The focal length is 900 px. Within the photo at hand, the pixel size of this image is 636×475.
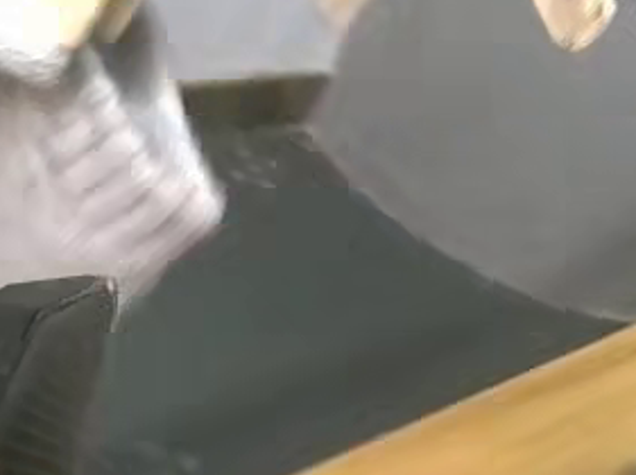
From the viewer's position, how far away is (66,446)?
0.277 feet

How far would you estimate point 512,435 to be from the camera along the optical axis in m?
0.317

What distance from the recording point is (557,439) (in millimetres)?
320

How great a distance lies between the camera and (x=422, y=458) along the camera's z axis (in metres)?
0.302

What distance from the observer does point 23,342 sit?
7.4 centimetres
